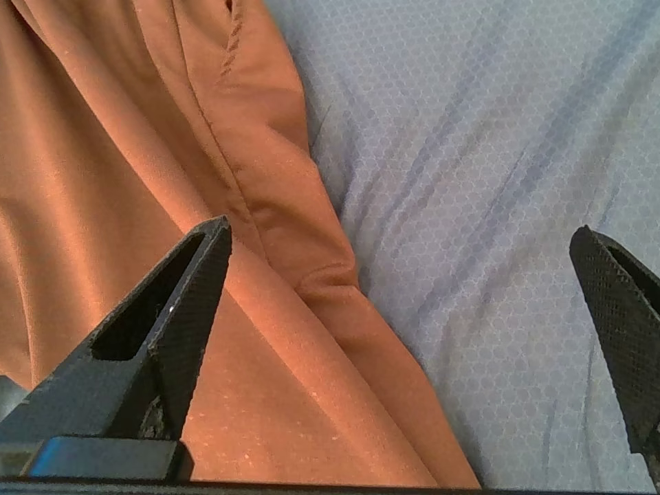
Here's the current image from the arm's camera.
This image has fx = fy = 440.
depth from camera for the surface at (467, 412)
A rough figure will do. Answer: about 22 cm
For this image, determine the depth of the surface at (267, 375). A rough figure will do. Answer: about 25 cm
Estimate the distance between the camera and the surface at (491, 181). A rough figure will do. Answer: about 25 cm
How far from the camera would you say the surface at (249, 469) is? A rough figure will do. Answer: about 24 cm
